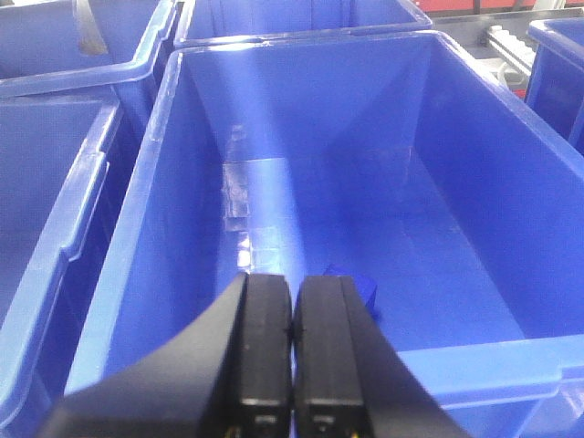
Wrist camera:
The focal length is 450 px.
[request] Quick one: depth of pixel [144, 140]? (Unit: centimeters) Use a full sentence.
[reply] From where the picture was taken, pixel [144, 140] is about 40.0 cm away.
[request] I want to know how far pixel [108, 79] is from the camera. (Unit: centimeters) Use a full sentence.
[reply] In camera coordinates, pixel [108, 79] has a depth of 46.8 cm.
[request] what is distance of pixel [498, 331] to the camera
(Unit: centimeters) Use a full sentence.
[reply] Pixel [498, 331] is at a depth of 41.6 cm.
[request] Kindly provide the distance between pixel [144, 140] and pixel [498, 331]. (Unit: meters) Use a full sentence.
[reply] The segment joining pixel [144, 140] and pixel [498, 331] has a length of 0.362 m.
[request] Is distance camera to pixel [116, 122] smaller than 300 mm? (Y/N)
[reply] N
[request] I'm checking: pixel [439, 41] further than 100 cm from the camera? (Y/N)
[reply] N
